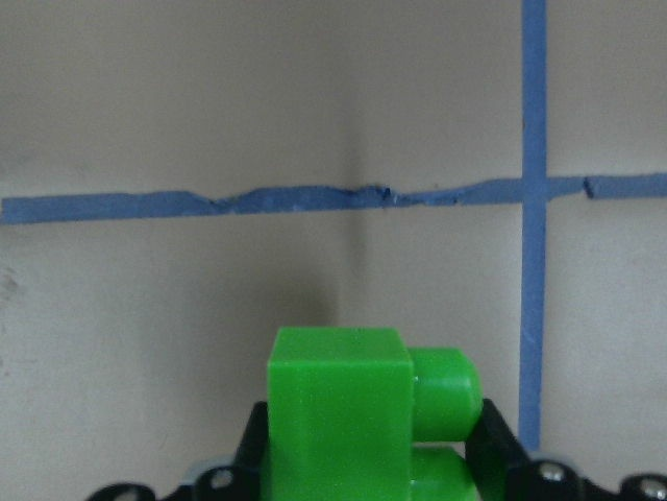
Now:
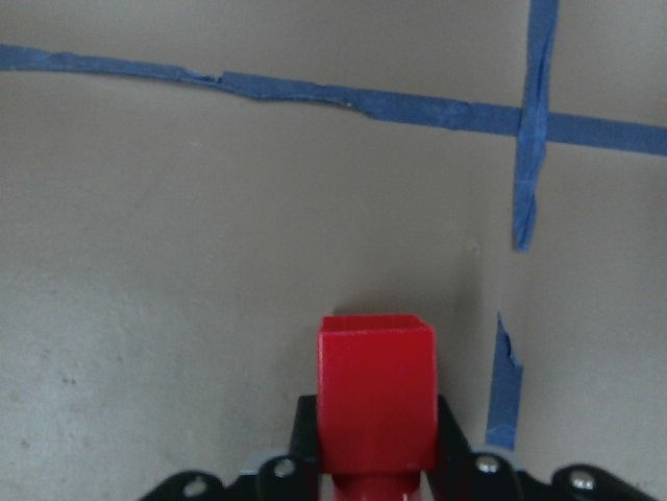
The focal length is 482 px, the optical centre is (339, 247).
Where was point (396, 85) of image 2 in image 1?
out of view
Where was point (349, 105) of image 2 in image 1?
out of view
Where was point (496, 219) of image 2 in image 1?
out of view
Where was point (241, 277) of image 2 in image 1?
out of view
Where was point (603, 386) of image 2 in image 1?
out of view
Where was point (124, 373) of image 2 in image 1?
out of view
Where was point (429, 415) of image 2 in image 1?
moved
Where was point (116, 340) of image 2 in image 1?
out of view
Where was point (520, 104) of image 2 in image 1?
out of view
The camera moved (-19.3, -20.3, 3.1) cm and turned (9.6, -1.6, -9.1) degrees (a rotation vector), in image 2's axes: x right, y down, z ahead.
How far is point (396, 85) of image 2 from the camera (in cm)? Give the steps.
In image 1: out of view, so can't triangulate
Depth ≈ 16.4 cm
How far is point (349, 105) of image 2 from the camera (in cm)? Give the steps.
In image 1: out of view, so can't triangulate
Depth ≈ 16.3 cm
